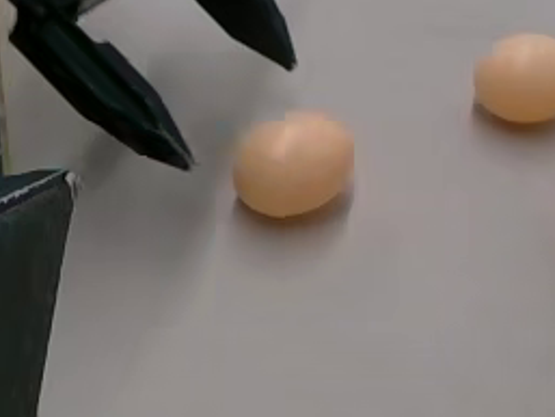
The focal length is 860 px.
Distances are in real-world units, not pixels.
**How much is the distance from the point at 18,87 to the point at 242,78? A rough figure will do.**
~10 centimeters

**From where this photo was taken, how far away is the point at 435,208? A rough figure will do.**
~34 centimeters

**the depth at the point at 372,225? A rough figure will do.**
~33 centimeters

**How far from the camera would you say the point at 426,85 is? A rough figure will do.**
~38 centimeters

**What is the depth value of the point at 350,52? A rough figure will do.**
~39 centimeters

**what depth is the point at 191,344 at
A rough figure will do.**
~29 centimeters

